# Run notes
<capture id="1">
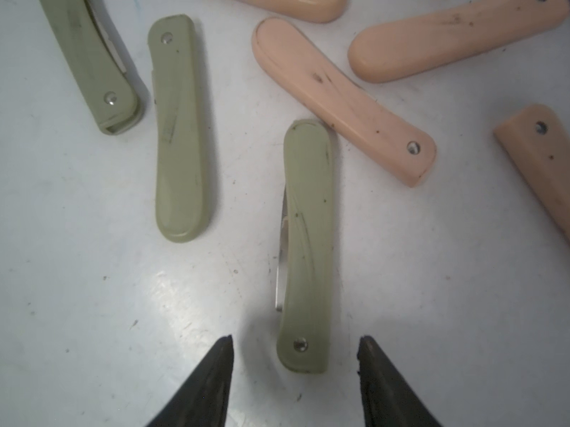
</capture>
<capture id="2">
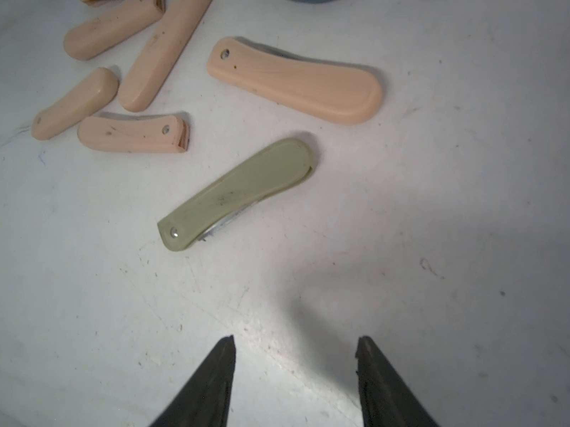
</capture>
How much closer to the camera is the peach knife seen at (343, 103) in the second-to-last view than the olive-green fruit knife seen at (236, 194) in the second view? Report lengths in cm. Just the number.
2.5
